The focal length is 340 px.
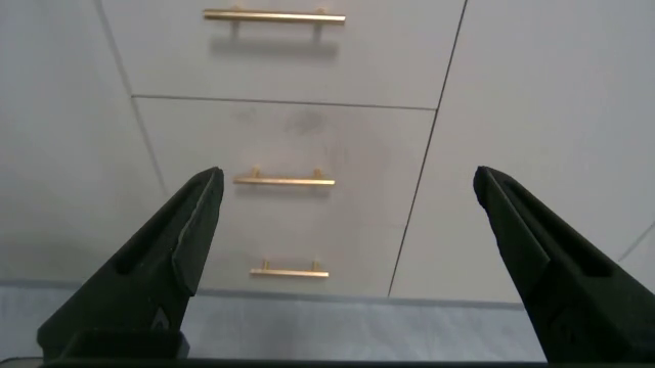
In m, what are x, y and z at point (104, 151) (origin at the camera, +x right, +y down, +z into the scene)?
(-0.329, -0.048, 0.500)

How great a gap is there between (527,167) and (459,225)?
0.503ft

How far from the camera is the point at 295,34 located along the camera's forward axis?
38.8 centimetres

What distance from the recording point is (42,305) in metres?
0.835

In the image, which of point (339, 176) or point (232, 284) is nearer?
point (339, 176)

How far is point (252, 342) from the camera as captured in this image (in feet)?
2.496

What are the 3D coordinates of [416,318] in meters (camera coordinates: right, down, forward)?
(0.220, 0.322, 0.795)

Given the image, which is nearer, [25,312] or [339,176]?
[339,176]

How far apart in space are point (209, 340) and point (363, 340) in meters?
0.355

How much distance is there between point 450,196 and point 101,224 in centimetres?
62.9

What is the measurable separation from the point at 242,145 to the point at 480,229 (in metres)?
0.448

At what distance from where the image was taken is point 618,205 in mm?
566

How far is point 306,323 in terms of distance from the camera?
78.8cm

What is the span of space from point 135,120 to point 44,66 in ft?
0.378

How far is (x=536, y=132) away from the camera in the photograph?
47.4 cm

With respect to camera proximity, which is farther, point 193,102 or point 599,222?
point 599,222

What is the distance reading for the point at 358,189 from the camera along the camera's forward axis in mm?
547

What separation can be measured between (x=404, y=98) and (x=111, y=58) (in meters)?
0.371

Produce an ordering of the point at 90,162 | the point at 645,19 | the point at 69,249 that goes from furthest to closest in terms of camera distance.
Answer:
the point at 69,249 > the point at 90,162 > the point at 645,19

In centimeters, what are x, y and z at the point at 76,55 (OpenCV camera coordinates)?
(-30.1, -15.6, 40.4)

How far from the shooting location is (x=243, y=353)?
2.409 feet

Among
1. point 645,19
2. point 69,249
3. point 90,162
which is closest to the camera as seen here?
point 645,19

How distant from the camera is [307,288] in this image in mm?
756
